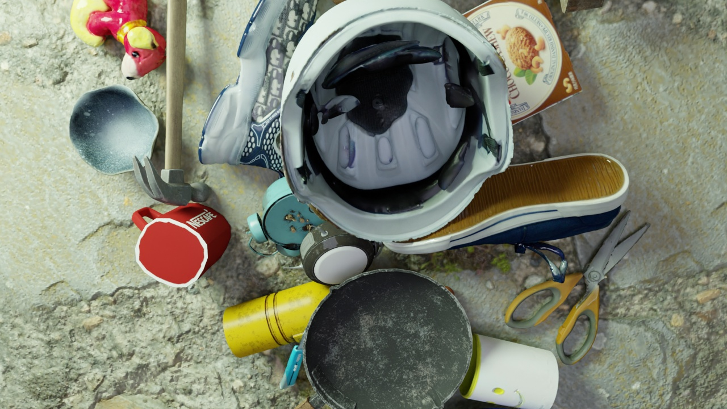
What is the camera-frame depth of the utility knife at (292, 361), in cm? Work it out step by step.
Edges: (302, 332), (286, 388)
Physical span across the line of sight ≈ 7.5 cm
Span in pixels = √((302 - 286)² + (388 - 332)²) = 58 px
Focal length ≈ 520 px
Distance from the camera = focal length · physical span / span in pixels = 520 · 7.5 / 58 = 67.2 cm
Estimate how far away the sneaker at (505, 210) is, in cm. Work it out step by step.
Edges: (384, 244), (624, 201)
Physical span across the line of sight ≈ 30.5 cm
Span in pixels = √((624 - 384)² + (244 - 201)²) = 244 px
Distance from the camera = focal length · physical span / span in pixels = 520 · 30.5 / 244 = 65.0 cm
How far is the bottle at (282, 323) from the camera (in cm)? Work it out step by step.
Edges: (222, 323), (330, 291)
Physical span across the line of sight ≈ 14.7 cm
Span in pixels = √((330 - 222)² + (323 - 291)²) = 113 px
Distance from the camera = focal length · physical span / span in pixels = 520 · 14.7 / 113 = 67.6 cm
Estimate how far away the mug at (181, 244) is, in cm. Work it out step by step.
Edges: (136, 243), (228, 243)
Physical span across the line of sight ≈ 11.6 cm
Span in pixels = 228 - 136 = 92 px
Distance from the camera = focal length · physical span / span in pixels = 520 · 11.6 / 92 = 65.6 cm
